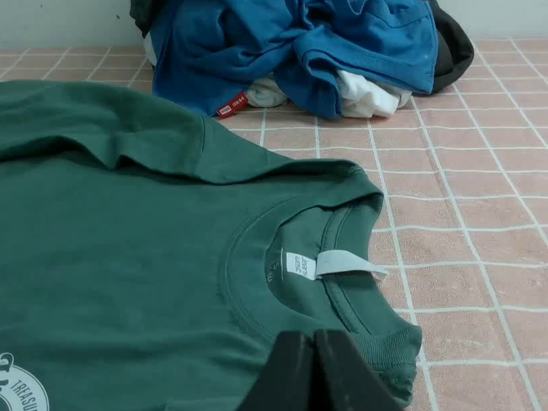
1. Would pixel (72, 228) be farther from the viewpoint than pixel (297, 57)?
(a) Yes (b) No
b
2. depth from camera for pixel (80, 361)
(a) 41.5 inches (b) 22.9 inches (c) 75.2 inches (d) 12.7 inches
d
3. So how far away from us is pixel (375, 195) in this picture?
(a) 9.5 inches (b) 18.0 inches
b
